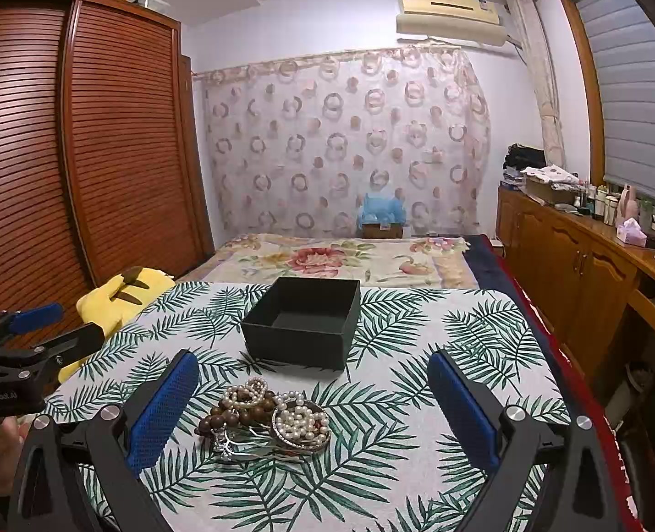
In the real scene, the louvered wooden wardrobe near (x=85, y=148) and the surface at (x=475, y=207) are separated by 2.5 metres, point to point.
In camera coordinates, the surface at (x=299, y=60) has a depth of 1.8 metres.
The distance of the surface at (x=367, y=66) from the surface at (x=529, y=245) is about 1.7 metres.
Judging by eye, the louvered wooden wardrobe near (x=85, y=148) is 0.7 metres from the camera.
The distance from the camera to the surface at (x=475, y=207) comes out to 2.0 metres.
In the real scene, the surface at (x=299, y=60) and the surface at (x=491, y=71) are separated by 1.5 metres, point to point.
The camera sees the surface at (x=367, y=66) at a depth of 1.8 metres.
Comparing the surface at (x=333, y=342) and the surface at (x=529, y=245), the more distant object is the surface at (x=529, y=245).
